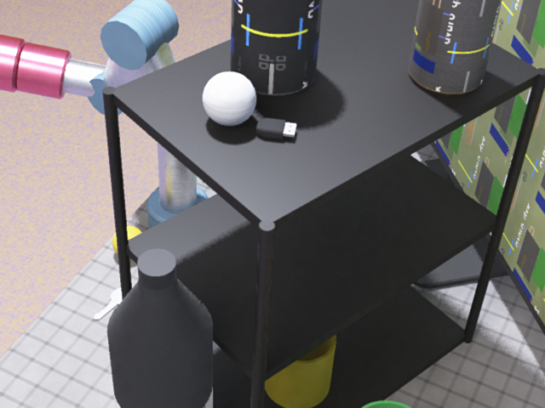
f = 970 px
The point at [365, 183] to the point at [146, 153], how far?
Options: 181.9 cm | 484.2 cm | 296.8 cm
181.9 cm
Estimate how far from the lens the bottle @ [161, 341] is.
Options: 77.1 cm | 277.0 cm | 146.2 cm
77.1 cm
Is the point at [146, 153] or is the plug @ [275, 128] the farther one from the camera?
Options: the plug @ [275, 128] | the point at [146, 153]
the point at [146, 153]
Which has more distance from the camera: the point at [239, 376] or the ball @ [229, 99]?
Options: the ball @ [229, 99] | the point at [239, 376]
the point at [239, 376]
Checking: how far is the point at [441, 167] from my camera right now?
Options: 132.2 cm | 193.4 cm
132.2 cm
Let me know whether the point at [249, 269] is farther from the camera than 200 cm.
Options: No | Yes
No
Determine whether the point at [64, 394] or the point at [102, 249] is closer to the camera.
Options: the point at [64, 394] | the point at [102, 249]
the point at [64, 394]
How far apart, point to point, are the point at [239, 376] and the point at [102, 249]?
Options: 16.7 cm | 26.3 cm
26.3 cm
